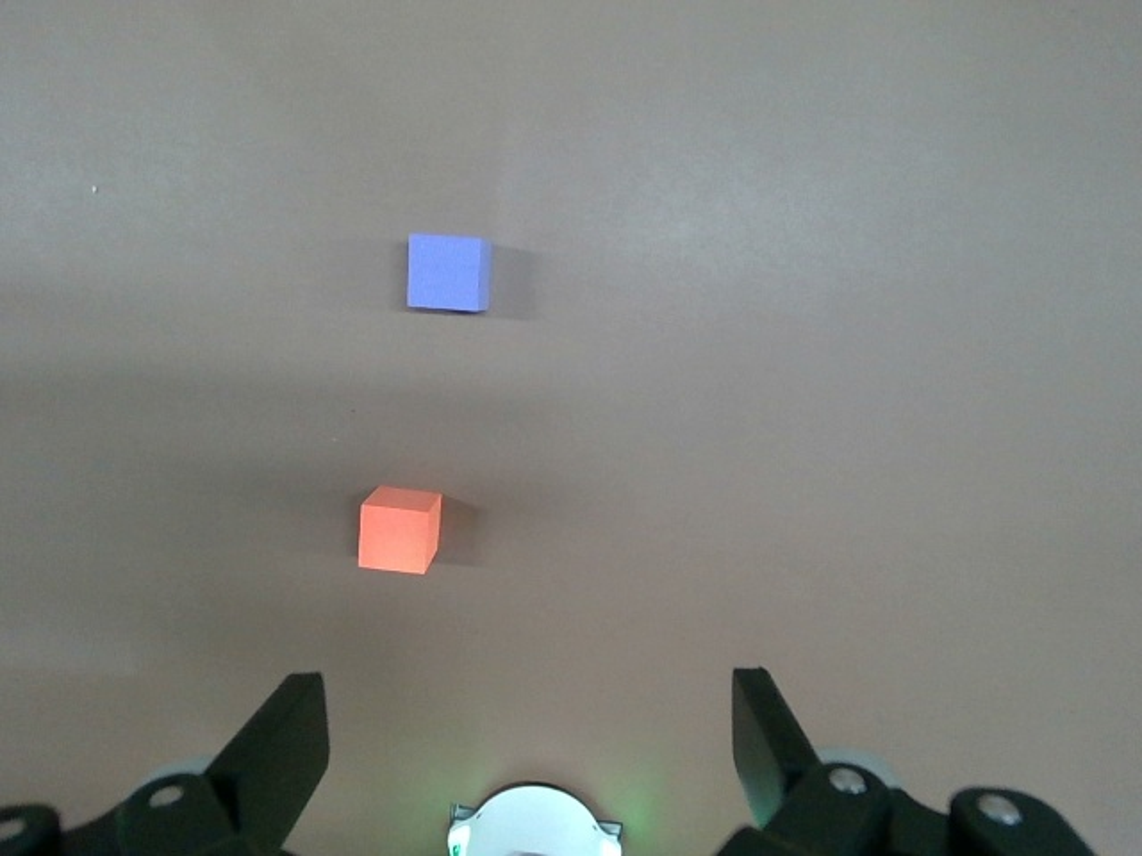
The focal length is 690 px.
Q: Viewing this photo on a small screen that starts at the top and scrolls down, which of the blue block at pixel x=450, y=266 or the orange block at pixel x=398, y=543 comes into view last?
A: the orange block
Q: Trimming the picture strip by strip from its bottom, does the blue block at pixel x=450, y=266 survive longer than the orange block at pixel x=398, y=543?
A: yes
